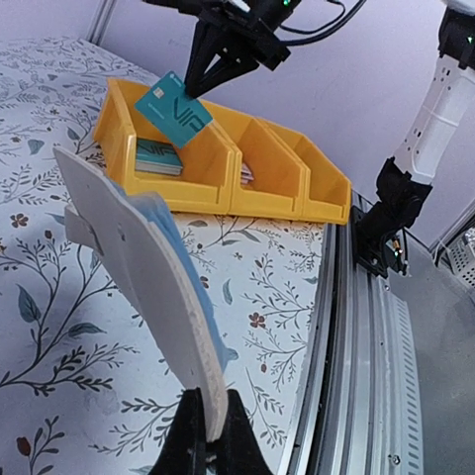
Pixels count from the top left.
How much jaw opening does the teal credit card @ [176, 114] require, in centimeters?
approx. 4.6 centimeters

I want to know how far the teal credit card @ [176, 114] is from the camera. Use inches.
approx. 13.4 inches

